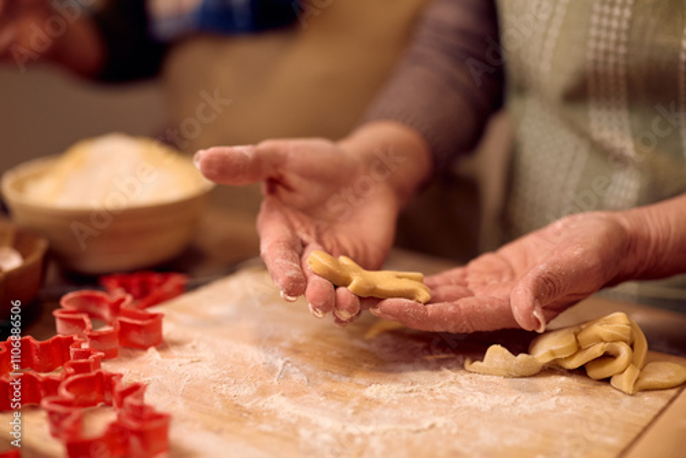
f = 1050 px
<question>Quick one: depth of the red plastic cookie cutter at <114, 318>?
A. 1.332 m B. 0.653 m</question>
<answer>B. 0.653 m</answer>
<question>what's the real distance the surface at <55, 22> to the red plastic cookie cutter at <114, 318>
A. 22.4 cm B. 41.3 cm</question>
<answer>B. 41.3 cm</answer>
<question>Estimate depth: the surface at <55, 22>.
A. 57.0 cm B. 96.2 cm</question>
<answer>B. 96.2 cm</answer>
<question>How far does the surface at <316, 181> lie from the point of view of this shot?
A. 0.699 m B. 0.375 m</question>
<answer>A. 0.699 m</answer>
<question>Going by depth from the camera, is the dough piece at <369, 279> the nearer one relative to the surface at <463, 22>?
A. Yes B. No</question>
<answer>A. Yes</answer>
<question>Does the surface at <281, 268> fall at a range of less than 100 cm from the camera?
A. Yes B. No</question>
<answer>A. Yes</answer>
